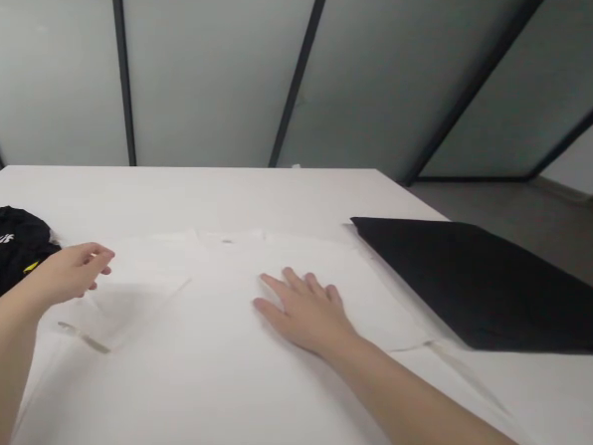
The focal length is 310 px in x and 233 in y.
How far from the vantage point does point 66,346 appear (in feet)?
1.174

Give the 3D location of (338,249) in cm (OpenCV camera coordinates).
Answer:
(7.2, 6.9, 72.2)

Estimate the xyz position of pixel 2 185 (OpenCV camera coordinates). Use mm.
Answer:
(-787, -130, 628)

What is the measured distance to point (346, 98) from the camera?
218.0 centimetres

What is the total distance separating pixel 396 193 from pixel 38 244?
0.920m

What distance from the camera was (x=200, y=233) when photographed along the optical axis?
65.6 centimetres

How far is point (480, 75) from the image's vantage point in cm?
240.7

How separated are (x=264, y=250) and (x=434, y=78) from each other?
7.350 feet

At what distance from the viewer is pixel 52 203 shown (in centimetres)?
61.4

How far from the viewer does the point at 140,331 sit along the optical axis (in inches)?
16.58

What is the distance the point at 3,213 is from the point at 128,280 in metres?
0.414

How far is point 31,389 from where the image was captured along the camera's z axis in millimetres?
302

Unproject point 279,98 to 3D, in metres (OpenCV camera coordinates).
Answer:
(-0.096, -1.024, 1.998)

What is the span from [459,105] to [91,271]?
2786 mm

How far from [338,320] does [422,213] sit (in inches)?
21.33

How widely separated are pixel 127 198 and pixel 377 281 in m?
0.572

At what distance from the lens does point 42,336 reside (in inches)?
13.99

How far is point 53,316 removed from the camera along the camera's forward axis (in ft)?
1.260
